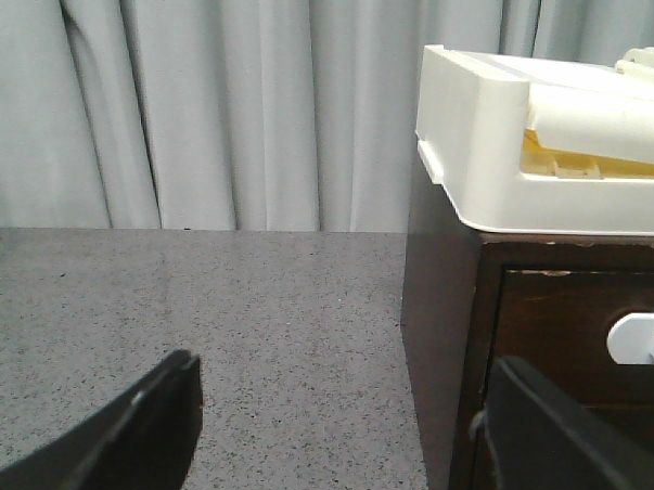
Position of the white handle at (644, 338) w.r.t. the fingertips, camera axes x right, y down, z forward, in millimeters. [147, 16, 150]
